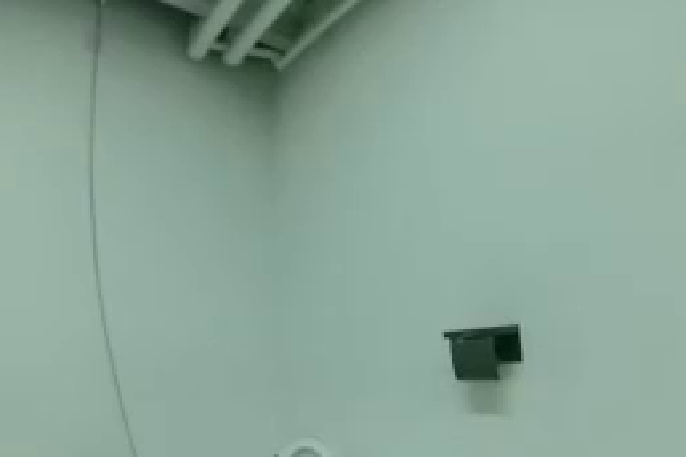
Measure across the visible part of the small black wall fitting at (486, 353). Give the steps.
Real size ≈ 18.6 cm
Endpoints: (449, 357), (518, 351)
Size in the image = √((518 - 449)² + (357 - 351)²) = 69 px
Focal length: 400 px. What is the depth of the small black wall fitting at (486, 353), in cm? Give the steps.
Depth = focal length · real size / size in the image = 400 · 18.6 / 69 = 107.8 cm
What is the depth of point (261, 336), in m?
1.81
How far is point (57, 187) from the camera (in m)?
1.30
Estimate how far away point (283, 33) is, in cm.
205.4
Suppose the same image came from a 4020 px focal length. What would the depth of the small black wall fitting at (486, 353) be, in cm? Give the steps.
Depth = focal length · real size / size in the image = 4020 · 18.6 / 69 = 1083.7 cm
